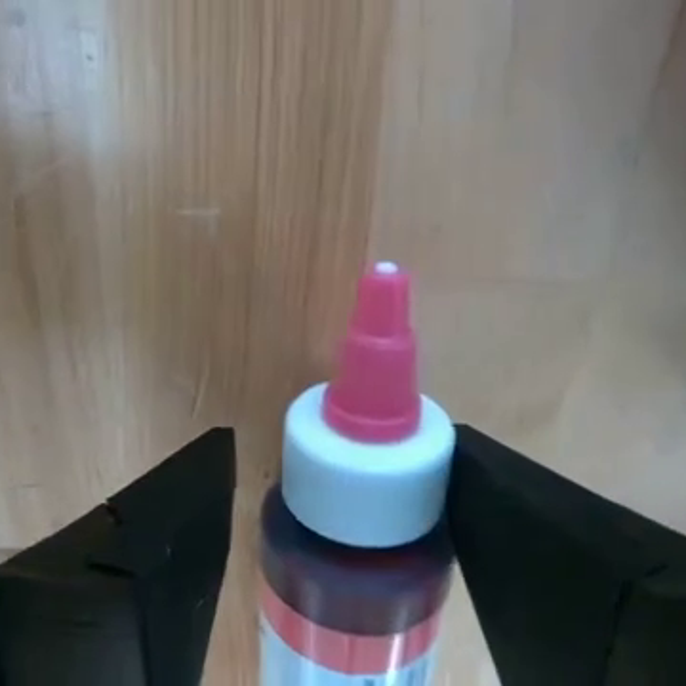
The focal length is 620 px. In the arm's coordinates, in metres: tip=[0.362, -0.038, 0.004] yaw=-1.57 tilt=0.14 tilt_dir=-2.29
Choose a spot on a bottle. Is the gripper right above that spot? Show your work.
Bottle: at (355, 542)
Going straight down, the gripper lands at: (342, 456)
Error right in the picture ≈ -0.002 m
Error up in the picture ≈ -0.002 m
Picture right, in the arm's axes = (cos(yaw), sin(yaw)) = (cos(-1.57), sin(-1.57)) = (0.001, -1.000)
Picture up, in the arm's axes = (-sin(yaw), cos(yaw)) = (1.000, 0.001)
Move = error right × picture right + error up × picture up = -0.002 × (0.001, -1.000) + (-0.002) × (1.000, 0.001) = (-0.002, 0.002) m
Target = tip + move = (0.362, -0.038) + (-0.002, 0.002) = (0.360, -0.036) m
Distance to move = √((-0.002)² + 0.002²) = 0.003 m
Lined up (within 0.02 m)? 0.003 < 0.02, so yes
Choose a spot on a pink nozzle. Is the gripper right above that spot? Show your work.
Pink nozzle: at (372, 401)
Going straight down, the gripper lands at: (342, 456)
Error right in the picture ≈ 0.001 m
Error up in the picture ≈ 0.018 m
Picture right, in the arm's axes = (cos(yaw), sin(yaw)) = (cos(-1.57), sin(-1.57)) = (0.001, -1.000)
Picture up, in the arm's axes = (-sin(yaw), cos(yaw)) = (1.000, 0.001)
Move = error right × picture right + error up × picture up = 0.001 × (0.001, -1.000) + 0.018 × (1.000, 0.001) = (0.018, -0.001) m
Target = tip + move = (0.362, -0.038) + (0.018, -0.001) = (0.380, -0.039) m
Distance to move = √(0.018² + (-0.001)²) = 0.018 m
Lined up (within 0.02 m)? 0.018 < 0.02, so yes
